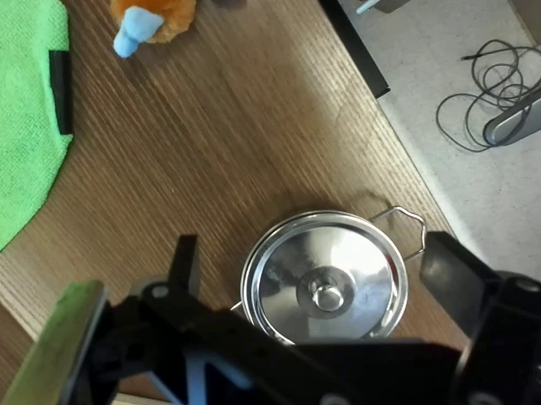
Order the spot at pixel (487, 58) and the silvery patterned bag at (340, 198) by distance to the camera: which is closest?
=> Not in this picture.
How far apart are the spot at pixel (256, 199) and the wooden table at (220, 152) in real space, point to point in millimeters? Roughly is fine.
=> Approximately 39 mm.
